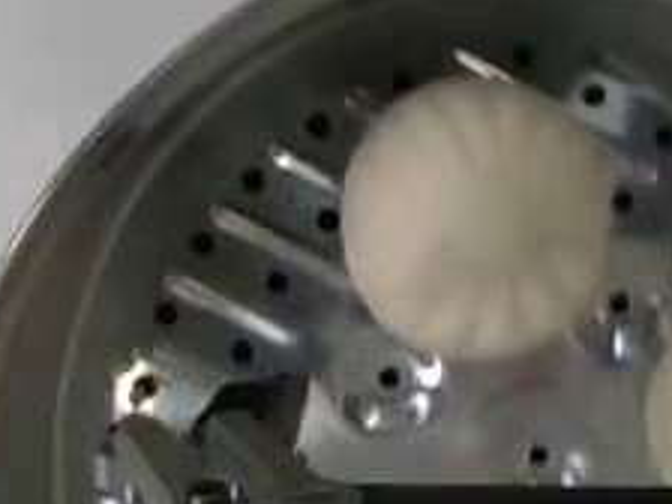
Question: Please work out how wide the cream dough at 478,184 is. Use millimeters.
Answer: 70

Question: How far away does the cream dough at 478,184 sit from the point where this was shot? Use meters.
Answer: 0.249

